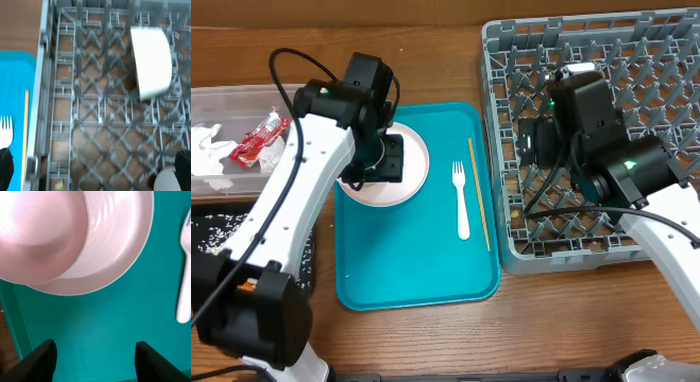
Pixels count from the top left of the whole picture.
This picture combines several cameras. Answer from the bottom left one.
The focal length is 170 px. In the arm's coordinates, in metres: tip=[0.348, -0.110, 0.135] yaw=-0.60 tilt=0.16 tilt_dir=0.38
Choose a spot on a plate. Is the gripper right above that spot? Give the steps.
Plate: pixel (106, 249)
Going straight down, the gripper lands at: (86, 281)
Gap right in the picture ≈ 0.025 m
Gap up in the picture ≈ 0.039 m
Picture right, in the arm's axes = (cos(yaw), sin(yaw)) = (cos(-0.60), sin(-0.60)) = (0.825, -0.565)
Picture up, in the arm's axes = (-sin(yaw), cos(yaw)) = (0.565, 0.825)
Move = gap right × picture right + gap up × picture up = 0.025 × (0.825, -0.565) + 0.039 × (0.565, 0.825) = (0.043, 0.018) m
New position = tip + move = (0.348, -0.110) + (0.043, 0.018) = (0.391, -0.092) m
Distance to move = √(0.043² + 0.018²) = 0.047 m
Lined up (within 0.02 m)? 0.047 ≥ 0.02, so no
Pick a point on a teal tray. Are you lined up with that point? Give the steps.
Teal tray: pixel (101, 318)
Going straight down, the gripper lands at: (86, 281)
Gap right in the picture ≈ 0.021 m
Gap up in the picture ≈ -0.059 m
Picture right, in the arm's axes = (cos(yaw), sin(yaw)) = (cos(-0.60), sin(-0.60)) = (0.825, -0.565)
Picture up, in the arm's axes = (-sin(yaw), cos(yaw)) = (0.565, 0.825)
Move = gap right × picture right + gap up × picture up = 0.021 × (0.825, -0.565) + (-0.059) × (0.565, 0.825) = (-0.016, -0.061) m
New position = tip + move = (0.348, -0.110) + (-0.016, -0.061) = (0.332, -0.171) m
Distance to move = √((-0.016)² + (-0.061)²) = 0.063 m
Lined up (within 0.02 m)? 0.063 ≥ 0.02, so no
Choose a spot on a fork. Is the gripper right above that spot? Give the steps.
Fork: pixel (187, 270)
Going straight down, the gripper lands at: (86, 281)
Gap right in the picture ≈ 0.130 m
Gap up in the picture ≈ 0.014 m
Picture right, in the arm's axes = (cos(yaw), sin(yaw)) = (cos(-0.60), sin(-0.60)) = (0.825, -0.565)
Picture up, in the arm's axes = (-sin(yaw), cos(yaw)) = (0.565, 0.825)
Move = gap right × picture right + gap up × picture up = 0.130 × (0.825, -0.565) + 0.014 × (0.565, 0.825) = (0.115, -0.062) m
New position = tip + move = (0.348, -0.110) + (0.115, -0.062) = (0.463, -0.172) m
Distance to move = √(0.115² + (-0.062)²) = 0.131 m
Lined up (within 0.02 m)? 0.131 ≥ 0.02, so no
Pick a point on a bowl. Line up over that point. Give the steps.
Bowl: pixel (19, 236)
Going straight down, the gripper lands at: (86, 281)
Gap right in the picture ≈ -0.076 m
Gap up in the picture ≈ 0.054 m
Picture right, in the arm's axes = (cos(yaw), sin(yaw)) = (cos(-0.60), sin(-0.60)) = (0.825, -0.565)
Picture up, in the arm's axes = (-sin(yaw), cos(yaw)) = (0.565, 0.825)
Move = gap right × picture right + gap up × picture up = -0.076 × (0.825, -0.565) + 0.054 × (0.565, 0.825) = (-0.032, 0.087) m
New position = tip + move = (0.348, -0.110) + (-0.032, 0.087) = (0.316, -0.023) m
Distance to move = √((-0.032)² + 0.087²) = 0.093 m
Already lined up (within 0.02 m)? 0.093 ≥ 0.02, so no
